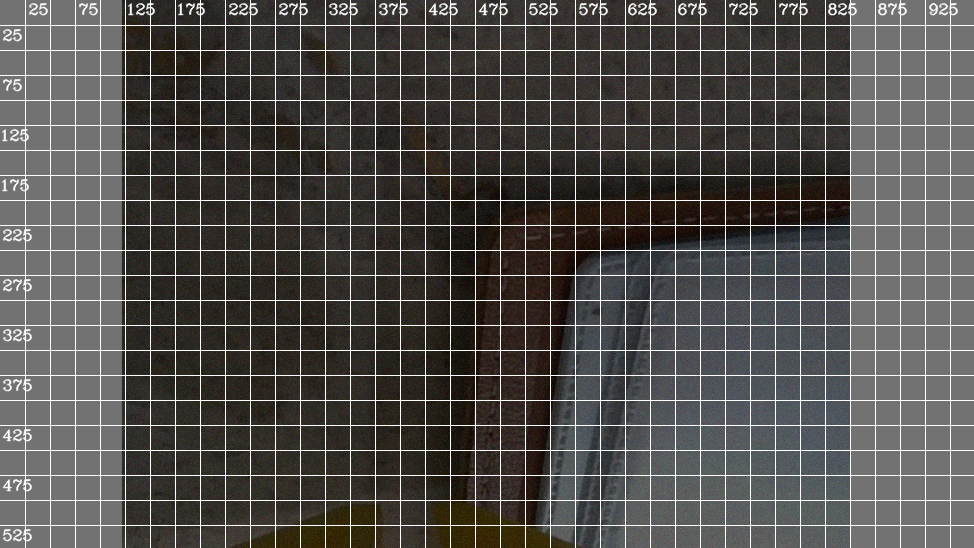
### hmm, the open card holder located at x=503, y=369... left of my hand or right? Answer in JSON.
{"result": "right"}

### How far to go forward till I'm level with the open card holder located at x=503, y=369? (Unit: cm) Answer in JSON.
{"result_cm": 0.5}

